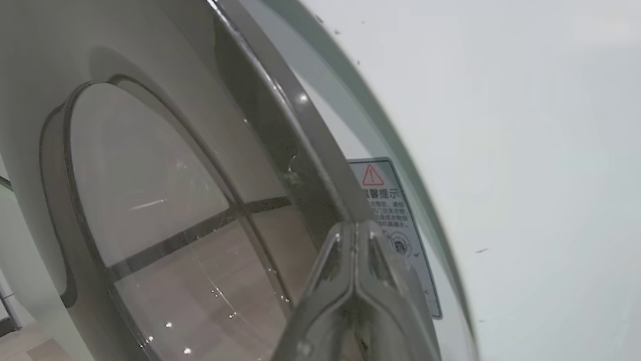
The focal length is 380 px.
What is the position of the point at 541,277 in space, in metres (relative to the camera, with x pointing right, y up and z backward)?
(0.068, -0.030, -0.109)

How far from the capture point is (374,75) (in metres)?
0.116

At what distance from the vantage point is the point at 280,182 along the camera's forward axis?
0.105 meters

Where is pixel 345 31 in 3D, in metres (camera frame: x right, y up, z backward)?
(0.008, 0.046, -0.116)

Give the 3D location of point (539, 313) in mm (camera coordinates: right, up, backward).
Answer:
(70, -43, -113)

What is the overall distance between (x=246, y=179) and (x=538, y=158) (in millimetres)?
84

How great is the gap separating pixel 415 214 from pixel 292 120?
0.062m

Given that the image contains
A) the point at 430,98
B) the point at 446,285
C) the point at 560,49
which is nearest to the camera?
the point at 560,49

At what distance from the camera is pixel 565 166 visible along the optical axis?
95 millimetres

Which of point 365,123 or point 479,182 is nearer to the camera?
point 479,182

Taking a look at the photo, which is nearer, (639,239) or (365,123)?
(639,239)

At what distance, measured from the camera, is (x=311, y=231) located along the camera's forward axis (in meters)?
0.106

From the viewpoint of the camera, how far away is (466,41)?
9.8cm

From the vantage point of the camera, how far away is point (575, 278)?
4.06 inches

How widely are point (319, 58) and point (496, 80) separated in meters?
0.064

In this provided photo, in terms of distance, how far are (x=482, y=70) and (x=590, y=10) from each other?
28 millimetres

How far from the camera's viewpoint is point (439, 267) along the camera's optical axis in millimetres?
132

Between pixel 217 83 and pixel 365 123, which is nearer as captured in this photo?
pixel 217 83

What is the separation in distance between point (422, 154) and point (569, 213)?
4.5cm

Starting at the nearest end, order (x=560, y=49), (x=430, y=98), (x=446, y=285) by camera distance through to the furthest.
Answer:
(x=560, y=49) → (x=430, y=98) → (x=446, y=285)

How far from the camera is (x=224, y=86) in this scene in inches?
4.09

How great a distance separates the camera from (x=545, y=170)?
0.098 metres
